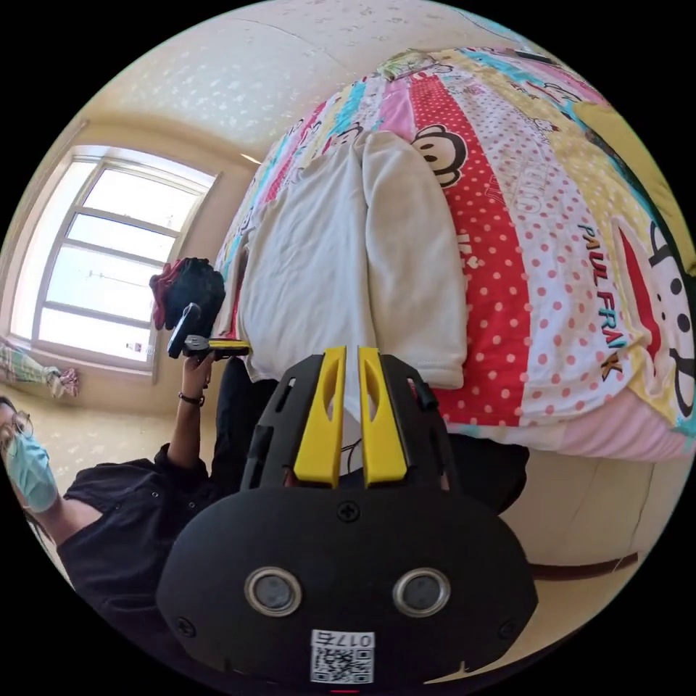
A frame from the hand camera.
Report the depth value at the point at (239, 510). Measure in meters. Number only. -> 0.041
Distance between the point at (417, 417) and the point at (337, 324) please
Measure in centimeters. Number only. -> 19.5
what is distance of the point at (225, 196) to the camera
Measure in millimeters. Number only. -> 1224
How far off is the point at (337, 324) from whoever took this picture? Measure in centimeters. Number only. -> 25.5
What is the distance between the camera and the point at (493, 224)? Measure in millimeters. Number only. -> 155
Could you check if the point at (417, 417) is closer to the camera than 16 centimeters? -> yes
